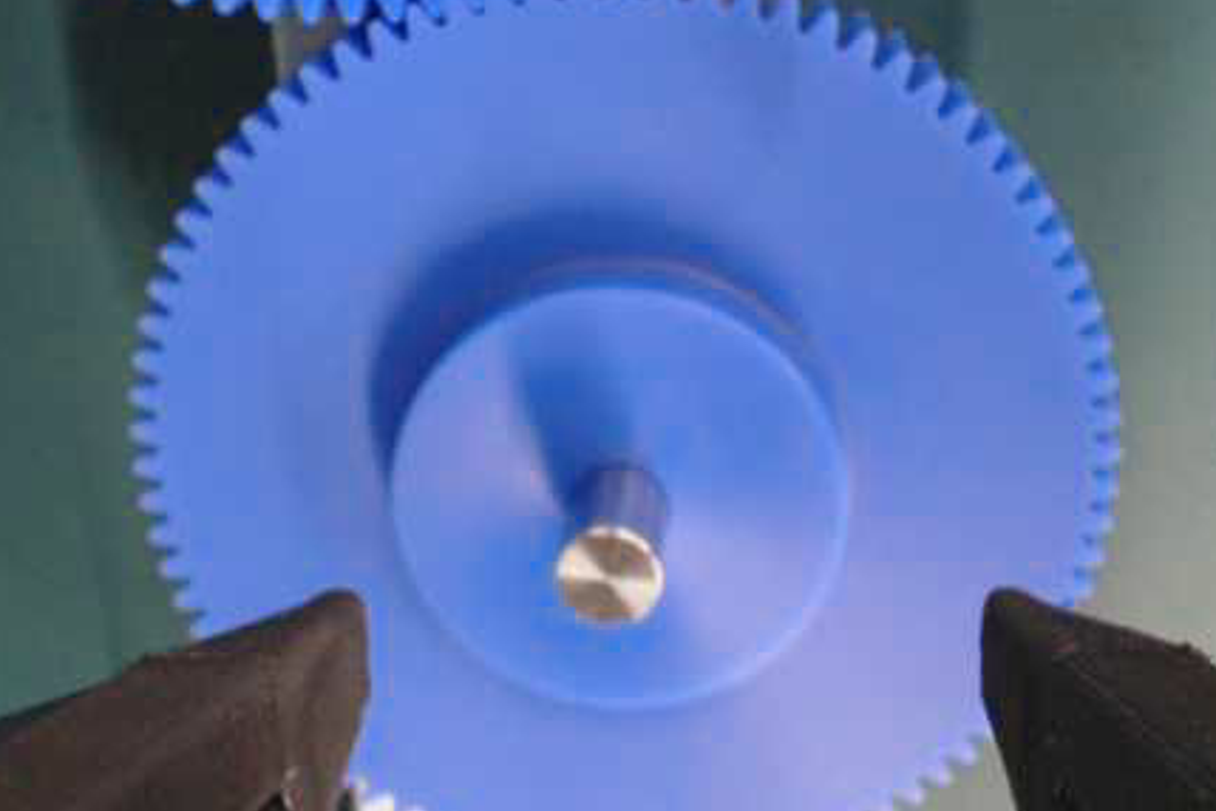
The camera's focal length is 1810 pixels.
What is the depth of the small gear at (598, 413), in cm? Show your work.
Physical span ≈ 12.2 cm
Opposite edges: (143, 350), (1112, 484)
Span in pixels = √((1112 − 143)² + (484 − 350)²) = 978 px
Depth = focal length × physical span ÷ span in pixels = 1810 × 12.2 ÷ 978 = 22.6 cm
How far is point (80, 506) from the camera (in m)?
0.290
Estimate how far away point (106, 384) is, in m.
0.281
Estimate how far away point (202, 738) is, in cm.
12.1
